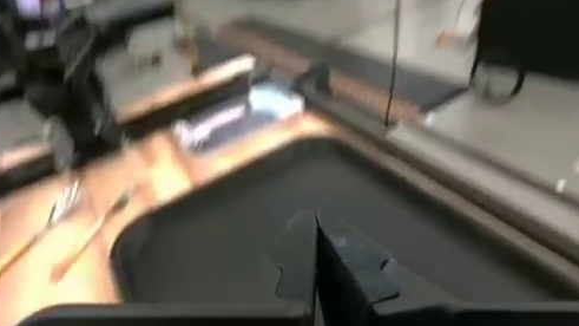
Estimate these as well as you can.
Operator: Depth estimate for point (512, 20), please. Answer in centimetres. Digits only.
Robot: 204.8
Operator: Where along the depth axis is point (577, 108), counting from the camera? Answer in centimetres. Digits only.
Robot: 193.4
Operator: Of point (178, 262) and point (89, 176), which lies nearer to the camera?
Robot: point (178, 262)
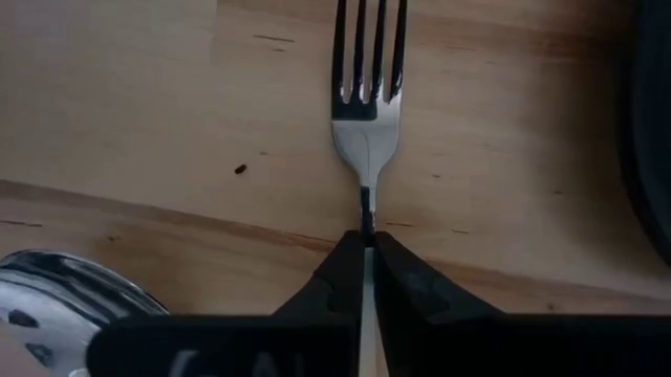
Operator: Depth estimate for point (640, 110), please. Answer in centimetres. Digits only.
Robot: 8.3
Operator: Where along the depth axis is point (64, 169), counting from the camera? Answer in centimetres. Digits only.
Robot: 9.4
